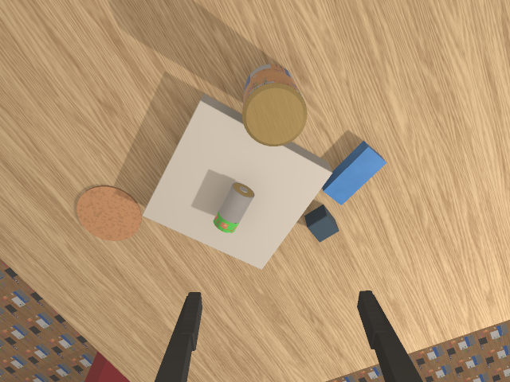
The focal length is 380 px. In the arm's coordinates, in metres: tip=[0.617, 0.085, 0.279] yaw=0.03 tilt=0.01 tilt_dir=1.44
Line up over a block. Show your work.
Block: at (353, 173)
Going straight down, the gripper lands at: (264, 124)
Offset right in the picture ~ 0.124 m
Offset up in the picture ~ -0.100 m
Picture right, in the arm's axes = (cos(yaw), sin(yaw)) = (cos(0.03), sin(0.03)) = (1.000, 0.030)
Picture up, in the arm's axes = (-sin(yaw), cos(yaw)) = (-0.030, 1.000)
Move = offset right * picture right + offset up * picture up = 0.124 * (1.000, 0.030) + (-0.100) * (-0.030, 1.000) = (0.127, -0.096) m
New position = tip + move = (0.617, 0.085) + (0.127, -0.096) = (0.744, -0.011) m
Distance to move = sqrt(0.127**2 + (-0.096)**2) = 0.159 m
Lined up already (within 0.02 m)? 0.159 >= 0.02, so no
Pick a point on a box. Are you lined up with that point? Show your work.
Box: at (225, 163)
Going straight down, the gripper lands at: (264, 124)
Offset right in the picture ~ -0.049 m
Offset up in the picture ~ -0.079 m
Picture right, in the arm's axes = (cos(yaw), sin(yaw)) = (cos(0.03), sin(0.03)) = (1.000, 0.030)
Picture up, in the arm's axes = (-sin(yaw), cos(yaw)) = (-0.030, 1.000)
Move = offset right * picture right + offset up * picture up = -0.049 * (1.000, 0.030) + (-0.079) * (-0.030, 1.000) = (-0.047, -0.080) m
New position = tip + move = (0.617, 0.085) + (-0.047, -0.080) = (0.570, 0.005) m
Distance to move = sqrt((-0.047)**2 + (-0.080)**2) = 0.093 m
Lined up (within 0.02 m)? 0.093 >= 0.02, so no
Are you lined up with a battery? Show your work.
Battery: at (233, 208)
Going straight down, the gripper lands at: (264, 124)
Offset right in the picture ~ -0.038 m
Offset up in the picture ~ -0.127 m
Picture right, in the arm's axes = (cos(yaw), sin(yaw)) = (cos(0.03), sin(0.03)) = (1.000, 0.030)
Picture up, in the arm's axes = (-sin(yaw), cos(yaw)) = (-0.030, 1.000)
Move = offset right * picture right + offset up * picture up = -0.038 * (1.000, 0.030) + (-0.127) * (-0.030, 1.000) = (-0.034, -0.128) m
New position = tip + move = (0.617, 0.085) + (-0.034, -0.128) = (0.583, -0.043) m
Distance to move = sqrt((-0.034)**2 + (-0.128)**2) = 0.132 m
Lined up (within 0.02 m)? 0.132 >= 0.02, so no
